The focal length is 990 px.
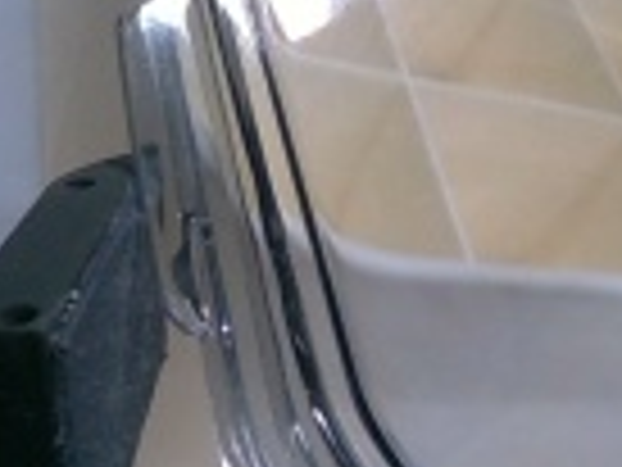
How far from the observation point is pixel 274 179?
0.093m

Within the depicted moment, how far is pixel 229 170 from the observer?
0.304 ft

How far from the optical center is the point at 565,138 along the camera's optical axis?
7.93 inches

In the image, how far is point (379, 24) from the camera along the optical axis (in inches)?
7.72

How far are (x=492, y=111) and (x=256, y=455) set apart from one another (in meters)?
0.130

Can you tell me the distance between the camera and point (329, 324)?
0.284ft

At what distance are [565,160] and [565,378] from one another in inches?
3.08

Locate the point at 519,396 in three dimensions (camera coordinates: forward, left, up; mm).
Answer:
(132, -28, -22)

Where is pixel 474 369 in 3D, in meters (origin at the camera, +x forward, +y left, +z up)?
(0.119, -0.020, -0.016)

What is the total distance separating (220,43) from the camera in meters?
0.104

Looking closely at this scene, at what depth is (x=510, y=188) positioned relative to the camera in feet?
0.626

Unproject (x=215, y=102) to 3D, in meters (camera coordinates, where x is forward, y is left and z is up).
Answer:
(0.097, 0.009, 0.013)

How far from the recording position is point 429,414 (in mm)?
127

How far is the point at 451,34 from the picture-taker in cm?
20.6
